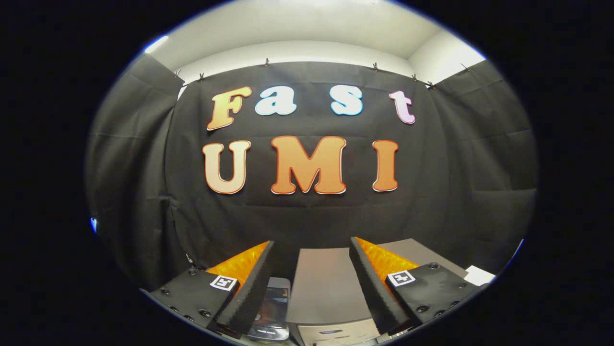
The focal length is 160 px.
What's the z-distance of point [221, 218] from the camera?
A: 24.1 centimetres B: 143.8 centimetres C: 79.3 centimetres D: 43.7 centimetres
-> C: 79.3 centimetres
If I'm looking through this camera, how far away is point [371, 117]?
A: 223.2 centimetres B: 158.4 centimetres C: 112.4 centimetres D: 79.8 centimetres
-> D: 79.8 centimetres
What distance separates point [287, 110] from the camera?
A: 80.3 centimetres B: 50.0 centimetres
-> A: 80.3 centimetres
